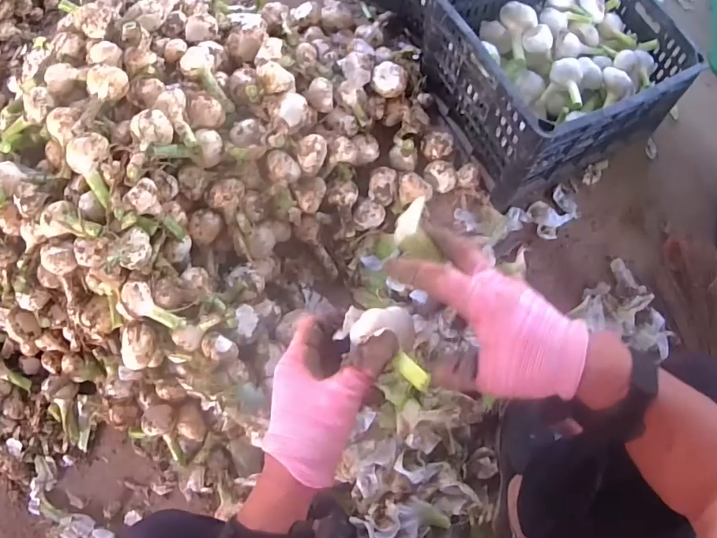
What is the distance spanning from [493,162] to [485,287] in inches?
18.78

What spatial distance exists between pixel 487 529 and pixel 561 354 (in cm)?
49.9

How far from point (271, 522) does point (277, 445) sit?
0.054 meters

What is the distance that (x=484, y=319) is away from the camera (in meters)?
0.320

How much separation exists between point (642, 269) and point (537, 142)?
1.244ft

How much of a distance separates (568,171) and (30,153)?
901mm

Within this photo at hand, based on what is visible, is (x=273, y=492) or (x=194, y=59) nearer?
(x=273, y=492)

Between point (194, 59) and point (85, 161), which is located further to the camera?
point (194, 59)

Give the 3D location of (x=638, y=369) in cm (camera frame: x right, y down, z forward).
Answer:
(19.9, 7.3, 29.6)

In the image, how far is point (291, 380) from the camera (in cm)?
33.0

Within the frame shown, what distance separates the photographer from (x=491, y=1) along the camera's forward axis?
70.2 cm

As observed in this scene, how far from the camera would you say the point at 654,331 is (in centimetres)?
71.1

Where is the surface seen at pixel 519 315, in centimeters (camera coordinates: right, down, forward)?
(11.0, 3.2, 31.7)

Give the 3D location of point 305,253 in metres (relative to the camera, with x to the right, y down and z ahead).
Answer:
(-0.083, -0.025, 0.761)

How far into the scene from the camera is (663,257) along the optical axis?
773mm

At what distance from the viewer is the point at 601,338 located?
1.019 feet

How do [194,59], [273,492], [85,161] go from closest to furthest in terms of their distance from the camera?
[273,492] → [85,161] → [194,59]

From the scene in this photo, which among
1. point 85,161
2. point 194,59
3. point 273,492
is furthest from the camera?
point 194,59

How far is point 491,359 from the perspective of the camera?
0.321 meters

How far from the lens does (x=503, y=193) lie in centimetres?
75.4

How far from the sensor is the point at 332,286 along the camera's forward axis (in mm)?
758

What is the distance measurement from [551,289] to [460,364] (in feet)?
1.654
